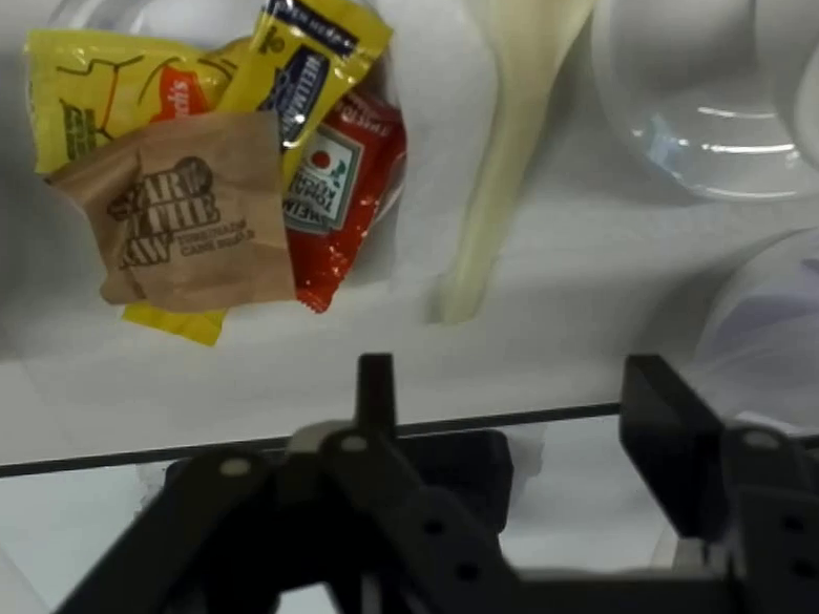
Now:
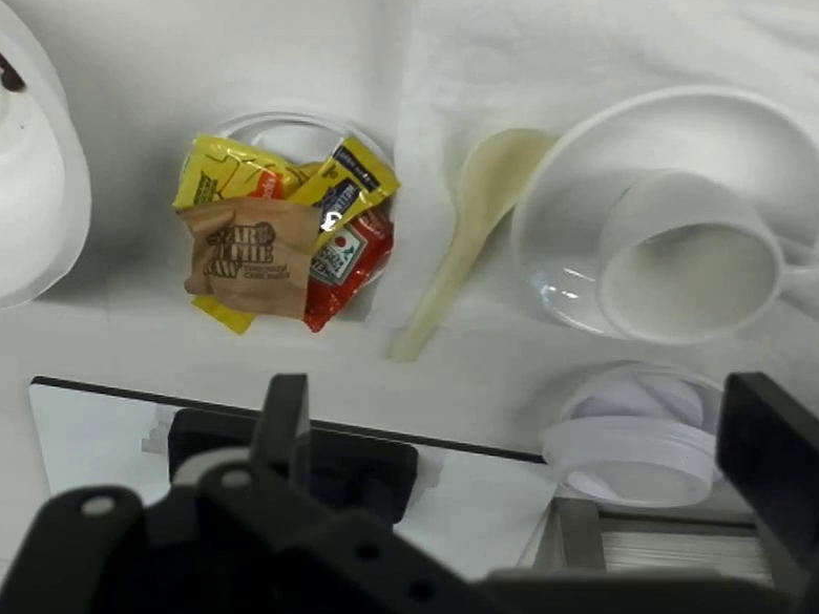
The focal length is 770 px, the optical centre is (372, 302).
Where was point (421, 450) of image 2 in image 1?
[510, 433]
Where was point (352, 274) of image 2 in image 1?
[353, 208]
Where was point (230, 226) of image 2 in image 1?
[138, 180]
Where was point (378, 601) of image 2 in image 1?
on the gripper
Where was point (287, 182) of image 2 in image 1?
[207, 83]
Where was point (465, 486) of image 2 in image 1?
[576, 464]
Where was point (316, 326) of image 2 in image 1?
[320, 304]
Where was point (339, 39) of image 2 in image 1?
out of view
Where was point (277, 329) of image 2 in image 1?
[263, 322]
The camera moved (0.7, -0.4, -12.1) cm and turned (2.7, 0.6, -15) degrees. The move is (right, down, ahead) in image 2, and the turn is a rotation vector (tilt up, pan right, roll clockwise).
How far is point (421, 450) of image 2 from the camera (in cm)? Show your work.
Same point in image 1: (510, 433)
Lens distortion: small
Corrected for the turn = (510, 433) rotated by (-2.7, -0.6, 15) degrees = (459, 501)
Parallax in y = 501 - 450 = 51 px
Pixels from centre = 501 - 302 = 199 px
Depth = (focal length · move down - pixels from centre · move ahead) / parallax = (770 · (-0.4) - 199 · (-12.1)) / 51 = (-308 - (-2407.9)) / 51 = 2099.9 / 51 = 41.2 cm
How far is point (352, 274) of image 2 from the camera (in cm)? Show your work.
Same point in image 1: (353, 208)
Lens distortion: small
Corrected for the turn = (353, 208) rotated by (-2.7, -0.6, 15) degrees = (365, 241)
Parallax in y = 241 - 274 = -33 px
Pixels from centre = 241 - 302 = -61 px
Depth = (focal length · move down - pixels from centre · move ahead) / parallax = (770 · (-0.4) - (-61) · (-12.1)) / (-33) = (-308 - 738.1) / (-33) = -1046.1 / (-33) = 31.7 cm
